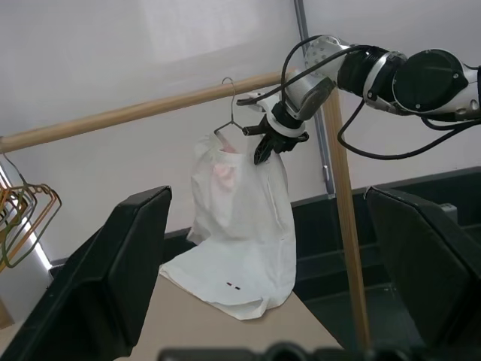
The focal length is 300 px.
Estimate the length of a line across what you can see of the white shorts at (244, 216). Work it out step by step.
Actual size ≈ 25.9 cm
Edges: (218, 308), (260, 165)
Size in pixels = √((260 − 218)² + (308 − 165)²) = 149 px
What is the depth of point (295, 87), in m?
0.439
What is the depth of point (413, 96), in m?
0.323
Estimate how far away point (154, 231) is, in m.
0.087
